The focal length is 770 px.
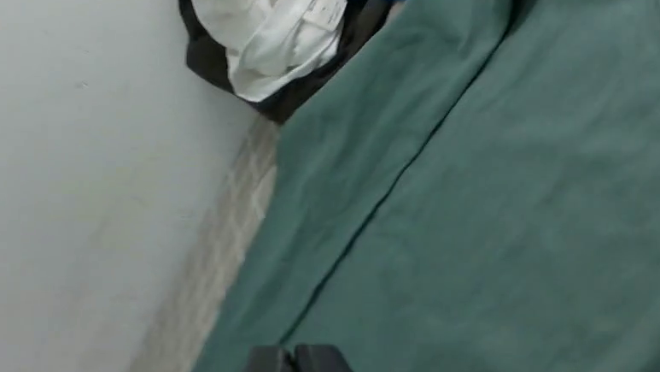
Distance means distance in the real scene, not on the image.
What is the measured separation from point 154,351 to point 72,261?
14.8cm

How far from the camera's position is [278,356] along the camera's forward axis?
109 mm

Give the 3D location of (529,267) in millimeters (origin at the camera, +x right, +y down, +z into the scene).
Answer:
(87, 36, 348)

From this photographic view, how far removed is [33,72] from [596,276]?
62.6 centimetres

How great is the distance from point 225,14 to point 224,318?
262mm

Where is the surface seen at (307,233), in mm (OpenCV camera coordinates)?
(-16, 34, 561)

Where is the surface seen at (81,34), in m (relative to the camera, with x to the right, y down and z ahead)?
(-0.245, -0.149, 0.752)

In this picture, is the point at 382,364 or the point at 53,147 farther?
the point at 53,147

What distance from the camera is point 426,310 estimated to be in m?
0.408

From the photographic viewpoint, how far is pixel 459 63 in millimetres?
461

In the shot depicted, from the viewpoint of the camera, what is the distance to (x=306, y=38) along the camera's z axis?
0.597 m

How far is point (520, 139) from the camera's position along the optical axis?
1.261 ft

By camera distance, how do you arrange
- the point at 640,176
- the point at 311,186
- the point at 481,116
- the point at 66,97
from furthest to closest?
the point at 66,97 → the point at 311,186 → the point at 481,116 → the point at 640,176

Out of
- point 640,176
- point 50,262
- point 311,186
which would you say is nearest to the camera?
point 640,176

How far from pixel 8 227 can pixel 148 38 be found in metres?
0.291

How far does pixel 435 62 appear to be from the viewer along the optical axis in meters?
0.475

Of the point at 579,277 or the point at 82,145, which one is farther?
the point at 82,145

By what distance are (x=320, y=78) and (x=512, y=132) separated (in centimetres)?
24.8

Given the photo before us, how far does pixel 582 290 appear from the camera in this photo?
31.5 cm

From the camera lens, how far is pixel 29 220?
86.9 cm

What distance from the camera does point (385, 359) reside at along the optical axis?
1.409 ft

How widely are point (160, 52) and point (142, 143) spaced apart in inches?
4.36
